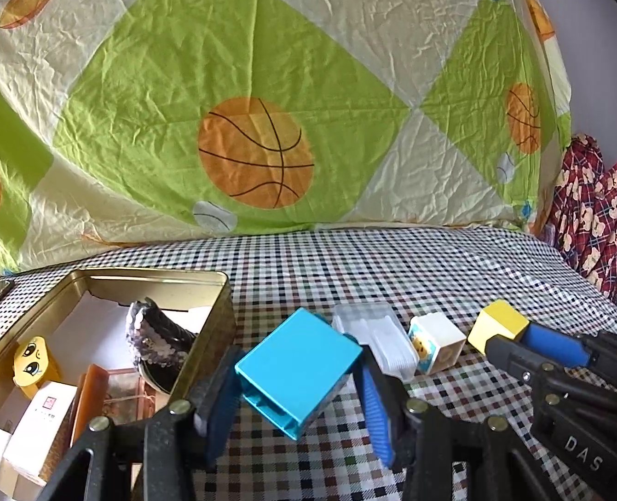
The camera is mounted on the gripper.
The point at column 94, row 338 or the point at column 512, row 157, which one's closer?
point at column 94, row 338
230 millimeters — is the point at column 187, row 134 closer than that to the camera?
No
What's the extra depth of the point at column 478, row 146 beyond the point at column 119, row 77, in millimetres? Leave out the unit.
174
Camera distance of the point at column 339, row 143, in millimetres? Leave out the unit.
377
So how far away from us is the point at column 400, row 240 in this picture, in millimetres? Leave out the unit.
430
